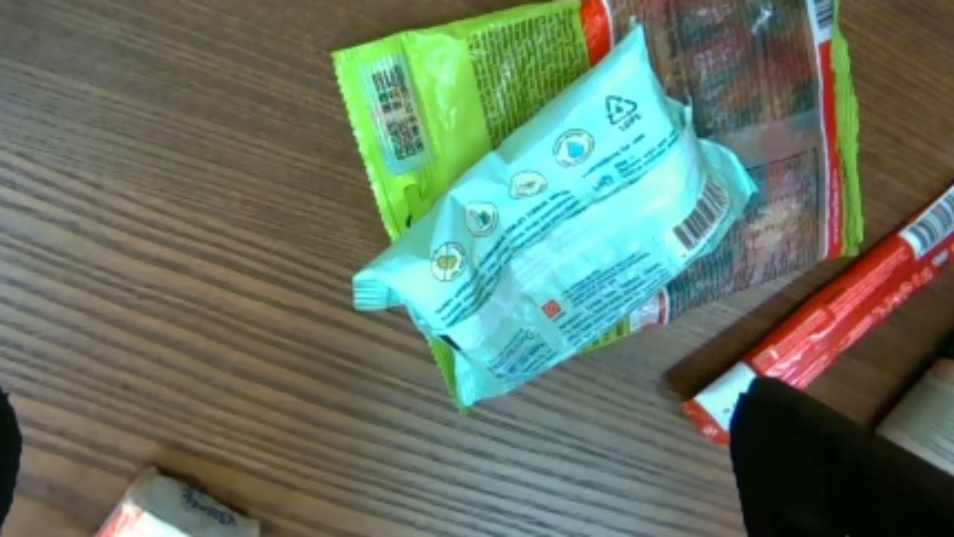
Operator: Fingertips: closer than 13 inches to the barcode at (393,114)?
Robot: yes
